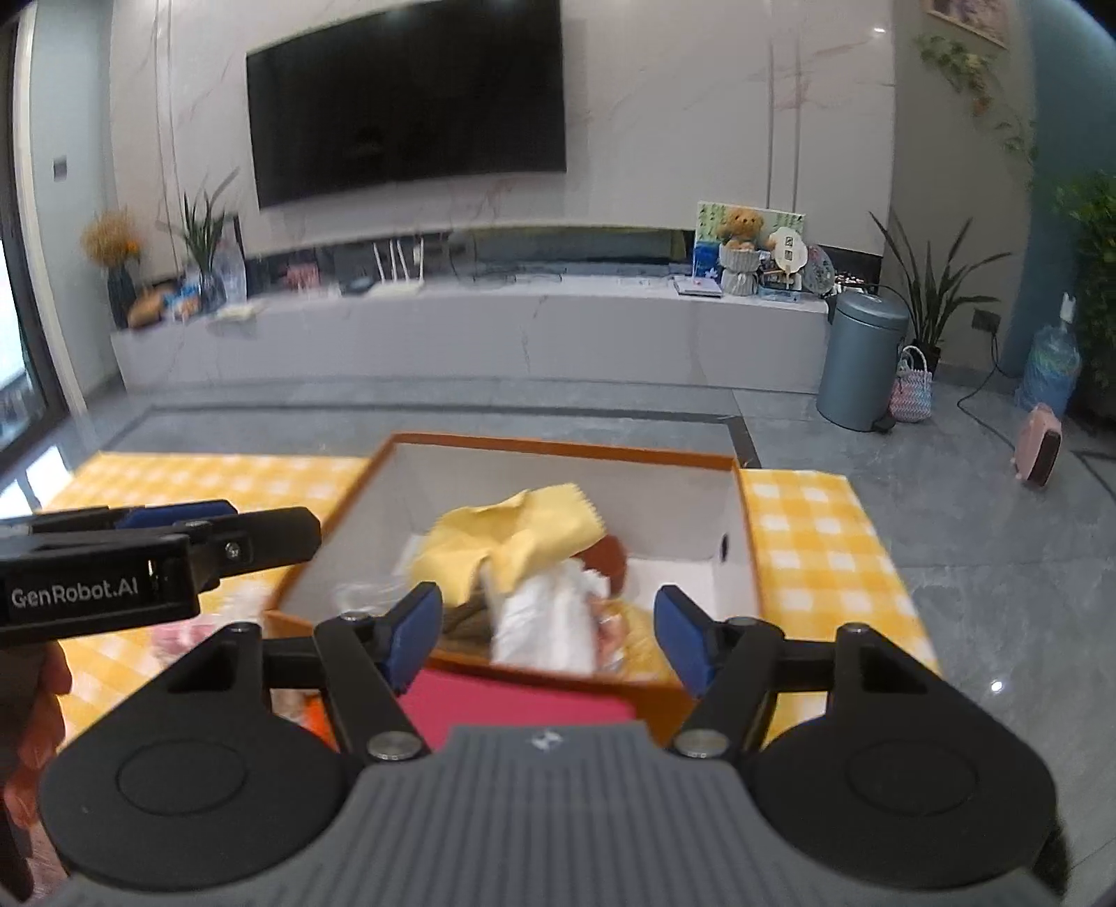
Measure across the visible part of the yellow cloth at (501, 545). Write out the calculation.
Real size ≈ 12.2 cm
Endpoints: (411, 569), (601, 520)
Size in the image = √((601 − 411)² + (569 − 520)²) = 196 px
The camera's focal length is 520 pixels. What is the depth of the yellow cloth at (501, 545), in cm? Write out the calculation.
Depth = focal length × real size ÷ size in the image = 520 × 12.2 ÷ 196 = 32.4 cm
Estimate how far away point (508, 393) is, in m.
1.68
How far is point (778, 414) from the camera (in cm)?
152.3
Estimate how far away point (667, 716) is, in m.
0.24
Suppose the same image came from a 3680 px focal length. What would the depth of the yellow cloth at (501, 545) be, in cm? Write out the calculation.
Depth = focal length × real size ÷ size in the image = 3680 × 12.2 ÷ 196 = 229.1 cm
